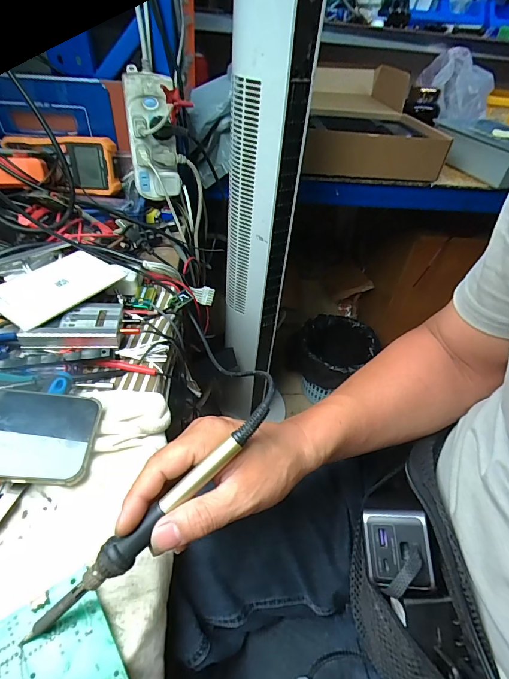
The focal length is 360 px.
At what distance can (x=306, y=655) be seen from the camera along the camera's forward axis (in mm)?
338

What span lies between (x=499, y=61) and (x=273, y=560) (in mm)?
1442

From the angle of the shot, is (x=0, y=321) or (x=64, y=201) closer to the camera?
(x=0, y=321)

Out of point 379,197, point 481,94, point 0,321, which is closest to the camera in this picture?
point 0,321

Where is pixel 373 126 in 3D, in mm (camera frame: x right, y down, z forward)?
(300, -539, 912)

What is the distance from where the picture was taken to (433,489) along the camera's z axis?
0.29 m

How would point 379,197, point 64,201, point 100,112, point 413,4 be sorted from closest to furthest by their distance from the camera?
1. point 64,201
2. point 100,112
3. point 379,197
4. point 413,4

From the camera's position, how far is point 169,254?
1.978 ft

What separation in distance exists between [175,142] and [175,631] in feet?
1.98

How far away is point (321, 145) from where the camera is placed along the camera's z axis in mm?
681

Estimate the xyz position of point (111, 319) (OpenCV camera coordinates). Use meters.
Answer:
(-0.169, -0.024, 0.426)

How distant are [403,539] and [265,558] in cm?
14.2

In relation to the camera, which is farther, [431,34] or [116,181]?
[431,34]

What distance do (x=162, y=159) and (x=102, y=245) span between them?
17.0cm

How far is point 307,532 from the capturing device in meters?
0.36

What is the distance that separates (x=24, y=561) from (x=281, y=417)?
0.93 meters

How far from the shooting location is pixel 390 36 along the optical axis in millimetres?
950

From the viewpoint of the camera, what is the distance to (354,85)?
1.06 meters

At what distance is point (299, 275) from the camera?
1.46 metres

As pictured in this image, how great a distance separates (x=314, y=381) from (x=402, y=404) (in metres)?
0.78

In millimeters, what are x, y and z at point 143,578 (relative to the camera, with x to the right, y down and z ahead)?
(-84, 181, 274)

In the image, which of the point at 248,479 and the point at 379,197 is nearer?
the point at 248,479

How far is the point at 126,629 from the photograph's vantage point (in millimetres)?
248
